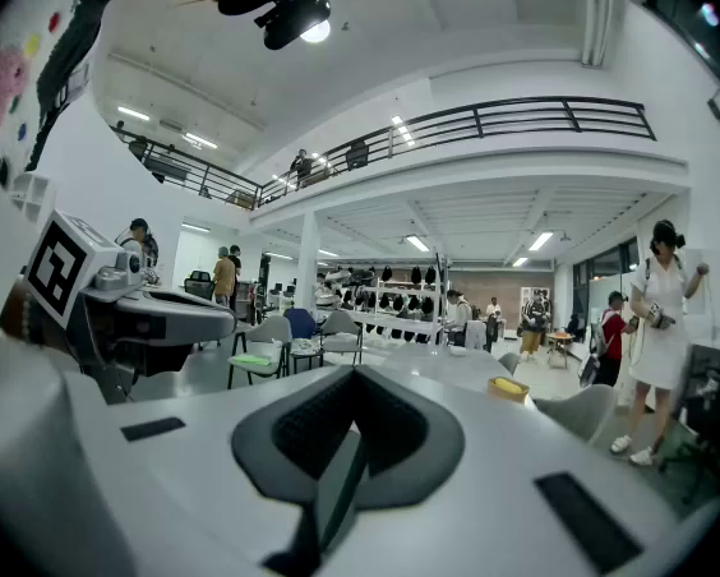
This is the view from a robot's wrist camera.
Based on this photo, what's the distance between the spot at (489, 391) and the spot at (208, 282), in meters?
3.73 meters

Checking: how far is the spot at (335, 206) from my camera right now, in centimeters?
273 centimeters

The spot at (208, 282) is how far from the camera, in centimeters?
273 centimeters

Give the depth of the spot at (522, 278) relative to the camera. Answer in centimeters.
420 centimeters

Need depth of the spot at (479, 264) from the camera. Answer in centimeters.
492 centimeters

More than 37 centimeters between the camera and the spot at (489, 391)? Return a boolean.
true

